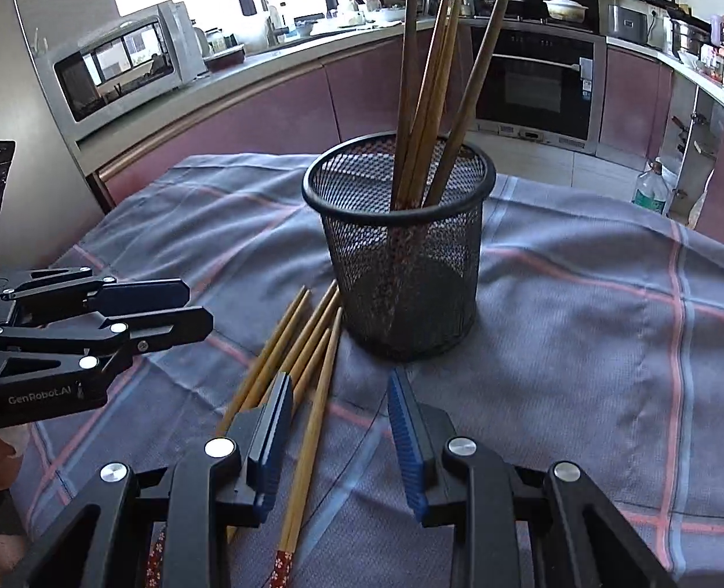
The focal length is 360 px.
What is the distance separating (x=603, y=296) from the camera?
0.635ft

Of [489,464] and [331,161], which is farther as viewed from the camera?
[331,161]

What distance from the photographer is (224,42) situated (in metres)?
1.067

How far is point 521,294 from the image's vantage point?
210 millimetres

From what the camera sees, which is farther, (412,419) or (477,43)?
(477,43)

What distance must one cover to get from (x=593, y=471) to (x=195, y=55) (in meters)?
1.052

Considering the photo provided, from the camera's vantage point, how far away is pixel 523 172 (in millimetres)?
1665

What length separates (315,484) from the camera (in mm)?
150

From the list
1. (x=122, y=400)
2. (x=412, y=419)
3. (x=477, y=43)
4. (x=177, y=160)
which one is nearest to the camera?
(x=412, y=419)

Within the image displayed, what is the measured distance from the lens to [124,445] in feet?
0.552

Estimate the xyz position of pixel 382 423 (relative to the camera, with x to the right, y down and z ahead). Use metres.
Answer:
(0.010, 0.063, 0.166)

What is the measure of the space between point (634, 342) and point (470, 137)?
217.9cm

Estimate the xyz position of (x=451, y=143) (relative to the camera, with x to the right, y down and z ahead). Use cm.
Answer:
(4.5, -7.4, 16.0)

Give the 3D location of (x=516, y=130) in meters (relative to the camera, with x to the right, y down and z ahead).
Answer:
(0.988, -1.024, 1.932)

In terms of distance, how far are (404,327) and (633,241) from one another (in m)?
0.199

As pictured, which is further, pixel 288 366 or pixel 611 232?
pixel 611 232

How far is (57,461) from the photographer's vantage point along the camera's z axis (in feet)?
0.517

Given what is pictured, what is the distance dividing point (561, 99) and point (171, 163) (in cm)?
206.1

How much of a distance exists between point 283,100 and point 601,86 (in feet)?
5.893

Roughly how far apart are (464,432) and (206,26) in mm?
1671

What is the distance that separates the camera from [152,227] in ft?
1.106

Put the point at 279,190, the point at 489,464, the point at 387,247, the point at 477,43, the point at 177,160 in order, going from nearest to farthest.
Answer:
the point at 489,464
the point at 387,247
the point at 279,190
the point at 177,160
the point at 477,43

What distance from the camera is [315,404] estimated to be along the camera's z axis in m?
0.176
